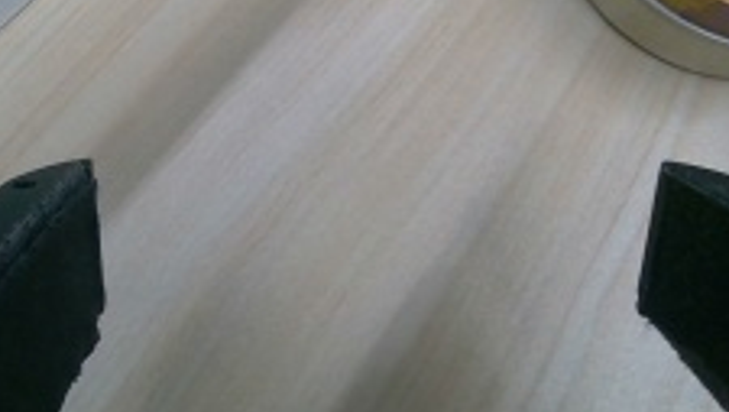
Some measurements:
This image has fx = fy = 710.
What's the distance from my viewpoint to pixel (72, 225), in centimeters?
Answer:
Seen from the camera, pixel (72, 225) lies at a depth of 8.3 cm.
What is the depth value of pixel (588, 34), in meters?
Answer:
The camera sees pixel (588, 34) at a depth of 0.161 m.
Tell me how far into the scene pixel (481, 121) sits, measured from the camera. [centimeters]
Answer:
The distance between the lens and pixel (481, 121) is 15.1 cm.
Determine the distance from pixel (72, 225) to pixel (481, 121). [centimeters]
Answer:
Pixel (72, 225) and pixel (481, 121) sit about 9.3 cm from each other.
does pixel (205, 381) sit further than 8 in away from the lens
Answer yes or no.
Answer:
No
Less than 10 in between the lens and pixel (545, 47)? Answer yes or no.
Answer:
Yes
